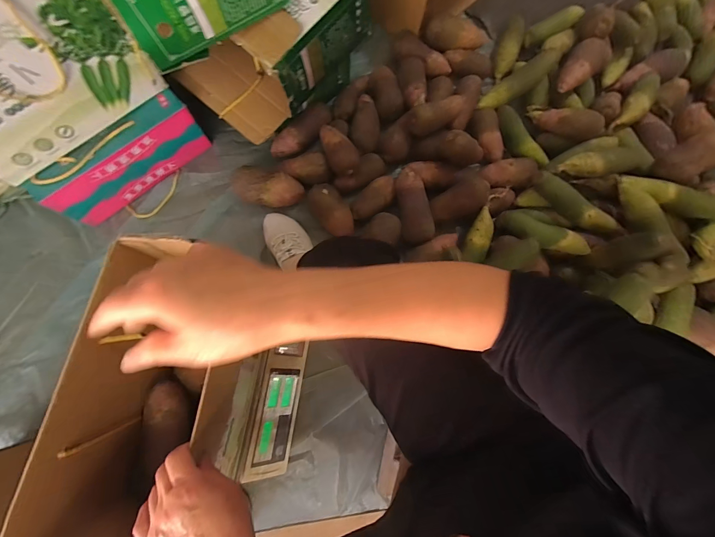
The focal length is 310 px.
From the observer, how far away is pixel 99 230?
0.733 meters

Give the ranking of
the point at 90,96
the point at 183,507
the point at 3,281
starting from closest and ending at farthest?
the point at 183,507, the point at 90,96, the point at 3,281

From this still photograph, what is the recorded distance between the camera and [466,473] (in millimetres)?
304

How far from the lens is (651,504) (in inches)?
5.63

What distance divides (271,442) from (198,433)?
34.0 cm

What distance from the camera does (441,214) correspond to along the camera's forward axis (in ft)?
2.351

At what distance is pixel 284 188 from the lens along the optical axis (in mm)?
705

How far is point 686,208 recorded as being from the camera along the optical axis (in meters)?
0.733

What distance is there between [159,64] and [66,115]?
23.3 centimetres

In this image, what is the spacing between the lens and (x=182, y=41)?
486 millimetres

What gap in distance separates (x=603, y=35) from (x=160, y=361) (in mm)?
1172

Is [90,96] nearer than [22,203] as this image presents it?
Yes

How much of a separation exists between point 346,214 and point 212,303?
0.557 metres

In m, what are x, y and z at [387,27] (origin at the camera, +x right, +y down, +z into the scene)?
(0.083, -0.661, 0.852)

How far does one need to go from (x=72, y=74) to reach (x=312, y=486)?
0.887 meters

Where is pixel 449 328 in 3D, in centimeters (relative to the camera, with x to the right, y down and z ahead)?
(6.6, 4.3, 22.2)

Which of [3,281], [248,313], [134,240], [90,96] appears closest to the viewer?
[248,313]

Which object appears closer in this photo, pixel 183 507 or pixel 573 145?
pixel 183 507

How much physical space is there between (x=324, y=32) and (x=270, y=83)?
16.1 centimetres

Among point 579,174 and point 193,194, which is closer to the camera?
point 579,174

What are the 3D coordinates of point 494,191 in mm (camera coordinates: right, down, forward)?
(330, -186, 749)

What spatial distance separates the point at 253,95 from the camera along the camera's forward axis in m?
0.672

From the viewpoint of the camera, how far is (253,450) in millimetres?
582
